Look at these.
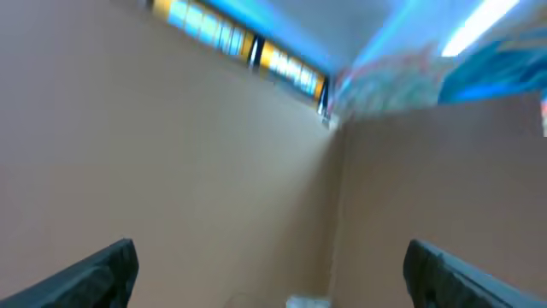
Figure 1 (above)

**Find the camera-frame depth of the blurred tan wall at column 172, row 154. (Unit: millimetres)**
666 millimeters or so.

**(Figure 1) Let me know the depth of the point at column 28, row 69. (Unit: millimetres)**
The depth is 497 millimeters.

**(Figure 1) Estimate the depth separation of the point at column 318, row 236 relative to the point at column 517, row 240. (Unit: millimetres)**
I'd say 363 millimeters.

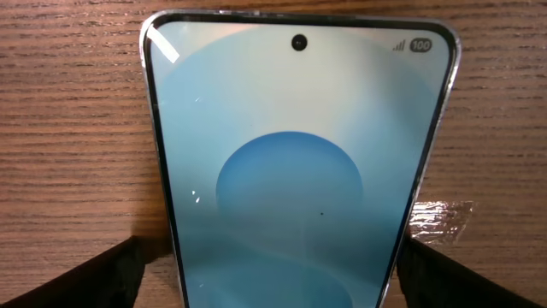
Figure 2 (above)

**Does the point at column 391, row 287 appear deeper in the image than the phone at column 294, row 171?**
yep

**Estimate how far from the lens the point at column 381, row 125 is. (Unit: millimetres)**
I'd estimate 69 millimeters.

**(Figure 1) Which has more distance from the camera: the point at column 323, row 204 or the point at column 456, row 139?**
The point at column 323, row 204.

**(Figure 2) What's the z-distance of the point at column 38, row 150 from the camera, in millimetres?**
That's 81 millimeters.

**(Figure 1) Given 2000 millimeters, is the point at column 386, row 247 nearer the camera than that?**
yep

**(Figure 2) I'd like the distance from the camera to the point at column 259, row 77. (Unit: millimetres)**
The camera is 64 millimeters from the point at column 259, row 77.

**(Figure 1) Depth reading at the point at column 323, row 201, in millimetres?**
I'd estimate 1034 millimeters.

